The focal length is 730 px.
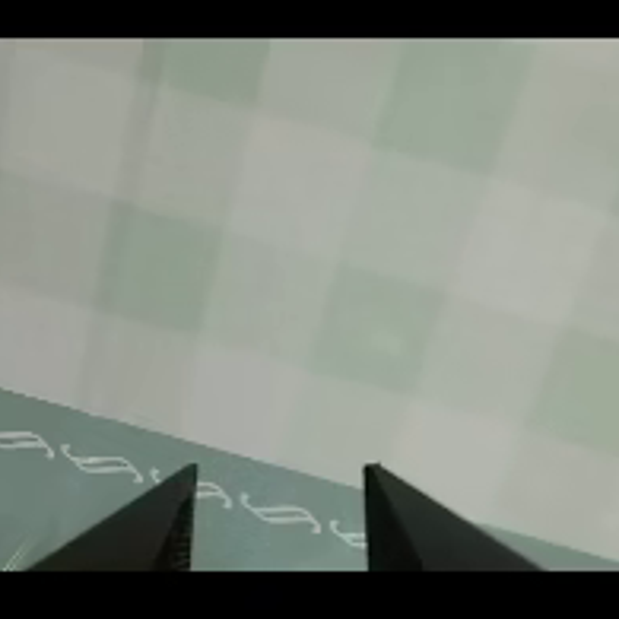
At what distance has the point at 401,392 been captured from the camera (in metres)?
0.262

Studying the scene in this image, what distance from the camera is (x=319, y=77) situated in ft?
0.784

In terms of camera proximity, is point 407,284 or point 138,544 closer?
point 138,544

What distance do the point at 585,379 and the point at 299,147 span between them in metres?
0.127

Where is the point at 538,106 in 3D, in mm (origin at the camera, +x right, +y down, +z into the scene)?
(72, -64, 238)

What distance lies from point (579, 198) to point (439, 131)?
51mm

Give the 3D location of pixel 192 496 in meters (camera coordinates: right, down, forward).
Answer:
(-0.029, 0.046, 0.176)

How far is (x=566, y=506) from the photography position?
0.269 meters

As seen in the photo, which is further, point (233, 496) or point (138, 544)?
point (233, 496)

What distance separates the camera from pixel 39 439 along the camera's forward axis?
0.271m

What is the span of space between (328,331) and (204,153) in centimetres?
7.4

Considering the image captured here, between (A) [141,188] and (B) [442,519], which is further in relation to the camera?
(A) [141,188]

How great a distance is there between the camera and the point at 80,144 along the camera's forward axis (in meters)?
0.247

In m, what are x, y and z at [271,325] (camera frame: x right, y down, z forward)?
(-0.014, 0.006, 0.259)

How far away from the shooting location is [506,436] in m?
0.264

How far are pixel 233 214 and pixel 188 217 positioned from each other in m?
0.015

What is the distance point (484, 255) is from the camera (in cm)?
25.0

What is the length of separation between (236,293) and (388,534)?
0.115m

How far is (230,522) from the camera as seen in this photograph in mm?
277

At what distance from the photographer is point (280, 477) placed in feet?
0.893

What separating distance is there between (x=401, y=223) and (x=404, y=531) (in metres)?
0.122
